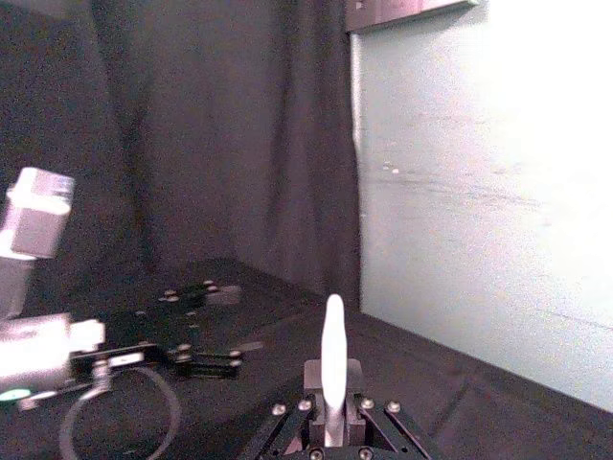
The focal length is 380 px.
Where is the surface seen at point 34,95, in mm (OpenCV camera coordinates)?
(-444, -222, 611)

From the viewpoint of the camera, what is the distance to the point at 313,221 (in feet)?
3.062

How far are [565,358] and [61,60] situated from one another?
1.019m

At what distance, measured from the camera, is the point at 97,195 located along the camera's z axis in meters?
0.695

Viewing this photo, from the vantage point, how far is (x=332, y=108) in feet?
2.785

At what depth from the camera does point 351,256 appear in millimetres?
936

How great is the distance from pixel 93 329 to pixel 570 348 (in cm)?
75.4

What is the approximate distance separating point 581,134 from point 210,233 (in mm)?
729

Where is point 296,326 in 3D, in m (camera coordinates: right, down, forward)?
(-0.014, 0.144, 0.569)

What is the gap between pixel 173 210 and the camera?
31.57 inches

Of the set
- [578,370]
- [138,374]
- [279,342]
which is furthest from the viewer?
[578,370]

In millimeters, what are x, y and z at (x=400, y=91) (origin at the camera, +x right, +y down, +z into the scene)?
(202, -298, 802)

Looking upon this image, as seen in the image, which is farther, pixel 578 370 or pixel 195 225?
pixel 195 225

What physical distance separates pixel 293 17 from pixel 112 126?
42.5 cm

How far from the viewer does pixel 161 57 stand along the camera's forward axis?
70.5cm

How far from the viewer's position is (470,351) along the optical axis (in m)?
0.812

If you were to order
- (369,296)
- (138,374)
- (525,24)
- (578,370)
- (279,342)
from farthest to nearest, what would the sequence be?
(369,296) > (578,370) > (525,24) > (279,342) > (138,374)

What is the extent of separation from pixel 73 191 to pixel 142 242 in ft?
0.533

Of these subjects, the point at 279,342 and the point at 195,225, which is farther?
the point at 195,225

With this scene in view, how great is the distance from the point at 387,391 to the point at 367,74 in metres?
0.689

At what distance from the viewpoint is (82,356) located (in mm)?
292

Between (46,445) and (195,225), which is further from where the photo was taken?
(195,225)

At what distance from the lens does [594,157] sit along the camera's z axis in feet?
1.930
